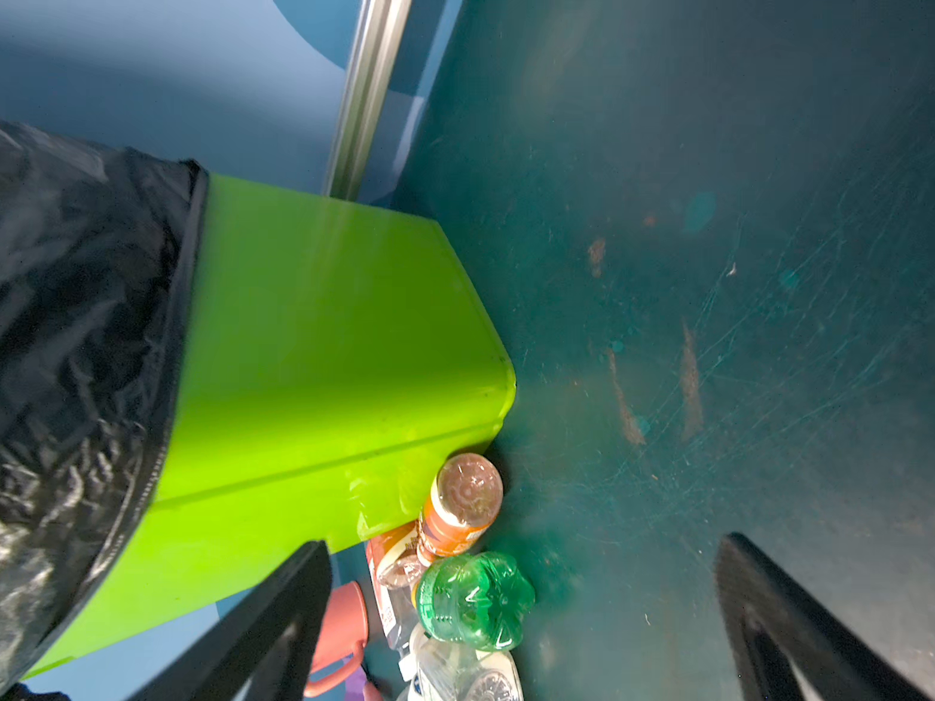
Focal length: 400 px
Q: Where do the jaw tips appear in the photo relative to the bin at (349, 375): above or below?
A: below
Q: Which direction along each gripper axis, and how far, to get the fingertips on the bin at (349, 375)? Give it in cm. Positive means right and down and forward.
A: [-9.7, 5.0, 15.2]
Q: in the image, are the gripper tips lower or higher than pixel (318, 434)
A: lower
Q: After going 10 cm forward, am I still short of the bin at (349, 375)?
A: yes
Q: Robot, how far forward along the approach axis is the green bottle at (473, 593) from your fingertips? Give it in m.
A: 0.122
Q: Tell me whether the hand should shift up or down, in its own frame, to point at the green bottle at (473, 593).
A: down
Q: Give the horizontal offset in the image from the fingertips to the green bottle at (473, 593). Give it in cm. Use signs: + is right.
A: -2.4
